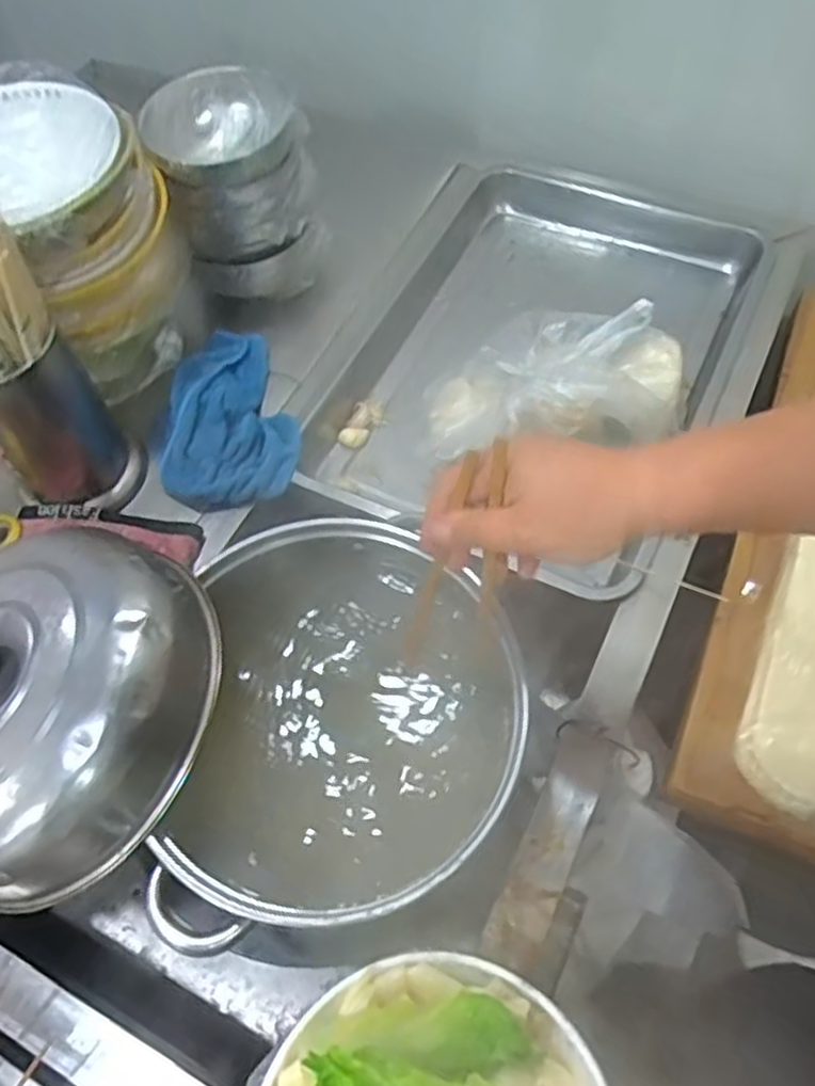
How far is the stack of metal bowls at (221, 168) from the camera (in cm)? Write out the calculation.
Edge pixels: (196, 69), (297, 295)
Actual size ≈ 24.4 cm
Size in the image = √((297 − 196)² + (295 − 69)²) = 248 px
Focal length ≈ 780 px
Depth = focal length × actual size / size in the image = 780 × 24.4 / 248 = 76.7 cm
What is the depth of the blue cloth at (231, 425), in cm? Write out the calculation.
Edge pixels: (229, 331), (229, 509)
Actual size ≈ 16.3 cm
Size in the image = 509 − 331 = 178 px
Depth = focal length × actual size / size in the image = 780 × 16.3 / 178 = 71.4 cm
